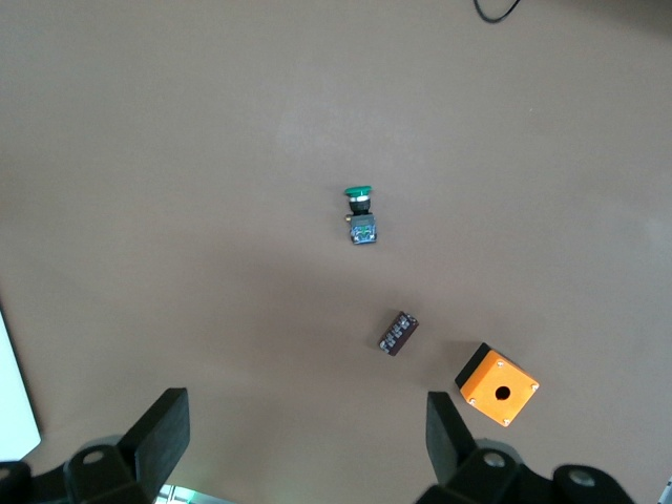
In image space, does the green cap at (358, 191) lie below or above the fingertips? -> above
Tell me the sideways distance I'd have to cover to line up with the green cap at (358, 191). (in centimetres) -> right 4.2cm
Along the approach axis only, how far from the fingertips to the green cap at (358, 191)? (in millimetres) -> 408mm
